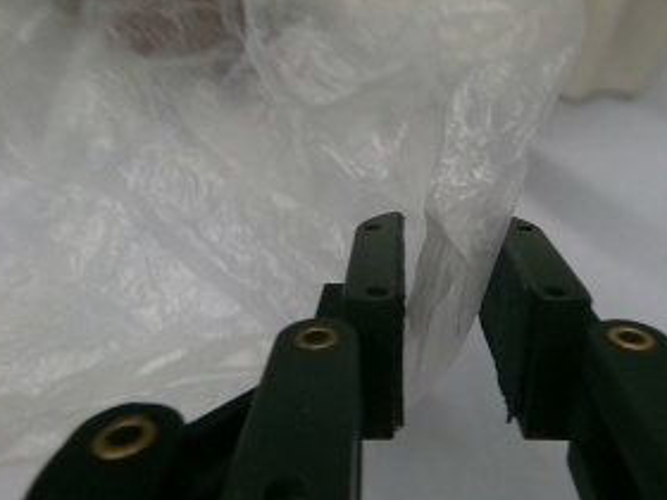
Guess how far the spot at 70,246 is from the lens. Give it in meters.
Approximately 0.165 meters.
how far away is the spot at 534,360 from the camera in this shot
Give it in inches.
Approximately 2.8 inches.
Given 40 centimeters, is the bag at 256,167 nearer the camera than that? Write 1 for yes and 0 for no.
1
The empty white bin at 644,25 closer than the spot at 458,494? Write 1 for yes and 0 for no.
0
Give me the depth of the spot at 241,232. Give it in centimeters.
Approximately 15.4 centimeters.
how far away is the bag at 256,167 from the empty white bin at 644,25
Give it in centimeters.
Approximately 14.3 centimeters.
